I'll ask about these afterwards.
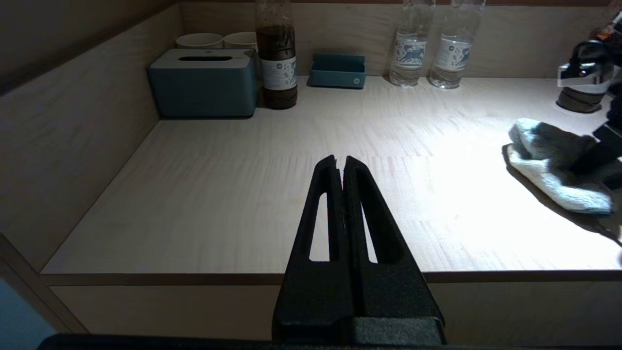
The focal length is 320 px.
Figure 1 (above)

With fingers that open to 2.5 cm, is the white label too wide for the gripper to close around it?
Yep.
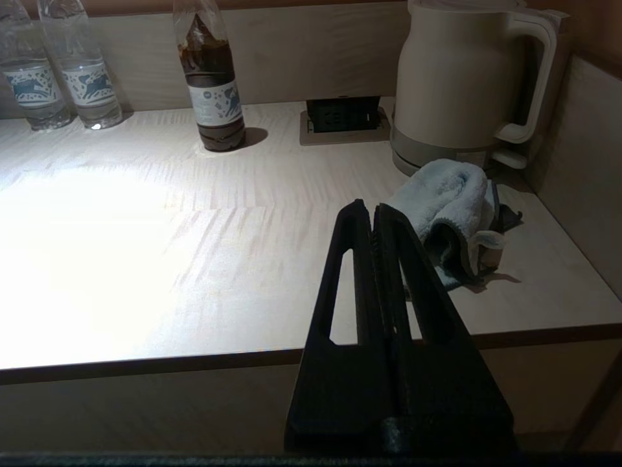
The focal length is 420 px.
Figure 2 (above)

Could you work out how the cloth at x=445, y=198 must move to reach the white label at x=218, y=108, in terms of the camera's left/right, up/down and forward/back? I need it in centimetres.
Left by 25.8 cm, up by 13.4 cm, forward by 16.9 cm.
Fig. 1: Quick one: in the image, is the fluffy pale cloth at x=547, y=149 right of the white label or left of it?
Right.
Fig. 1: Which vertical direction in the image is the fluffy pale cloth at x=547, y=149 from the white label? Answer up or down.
Down.
